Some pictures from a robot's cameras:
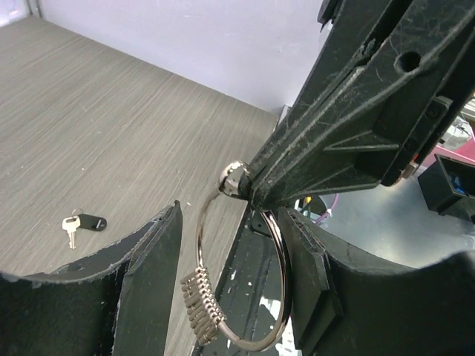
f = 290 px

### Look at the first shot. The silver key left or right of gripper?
Left

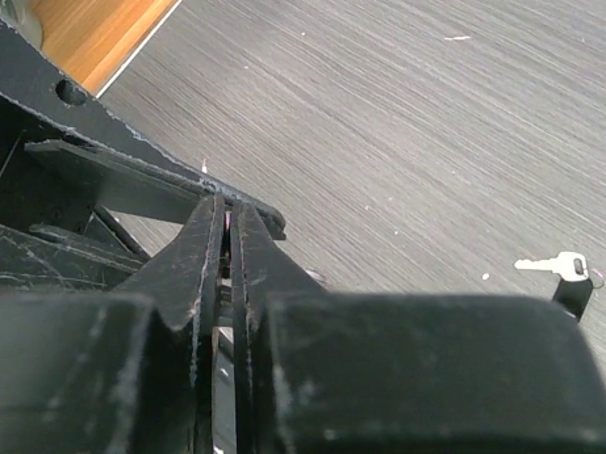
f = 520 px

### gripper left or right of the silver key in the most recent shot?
Left

